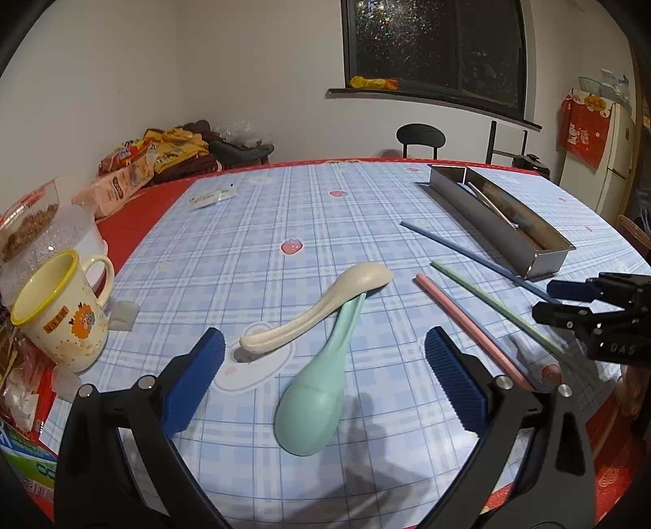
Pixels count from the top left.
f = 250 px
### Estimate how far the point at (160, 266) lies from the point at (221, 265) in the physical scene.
The point at (160, 266) lies at a distance from the point at (221, 265) of about 9.0 cm.

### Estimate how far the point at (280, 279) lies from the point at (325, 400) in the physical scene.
The point at (280, 279) lies at a distance from the point at (325, 400) of about 13.4 cm.

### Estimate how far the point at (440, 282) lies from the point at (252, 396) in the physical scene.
The point at (440, 282) lies at a distance from the point at (252, 396) of about 19.1 cm.

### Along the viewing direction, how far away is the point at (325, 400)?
Relative to the camera, the point at (325, 400) sits at a depth of 12.6 cm.

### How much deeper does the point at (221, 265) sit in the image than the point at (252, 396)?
Compared with the point at (252, 396), the point at (221, 265) is farther from the lens by 11.4 cm.

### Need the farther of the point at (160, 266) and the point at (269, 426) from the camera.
Out of the point at (160, 266) and the point at (269, 426), the one further from the camera is the point at (160, 266).

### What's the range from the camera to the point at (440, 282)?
The camera sees the point at (440, 282) at a depth of 22.4 cm.

